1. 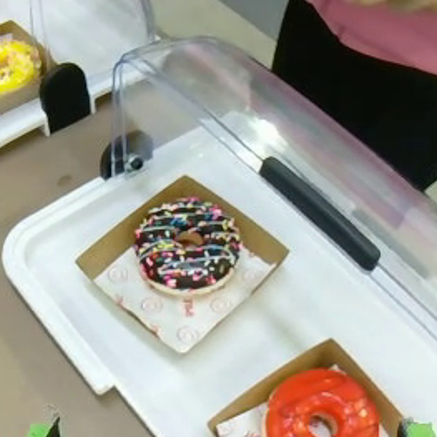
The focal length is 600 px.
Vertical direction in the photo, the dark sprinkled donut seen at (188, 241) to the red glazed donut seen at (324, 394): down.
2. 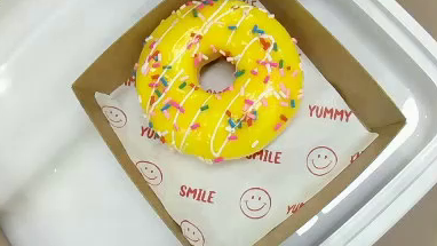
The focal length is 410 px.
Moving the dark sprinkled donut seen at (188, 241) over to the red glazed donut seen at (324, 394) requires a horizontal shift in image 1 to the right.
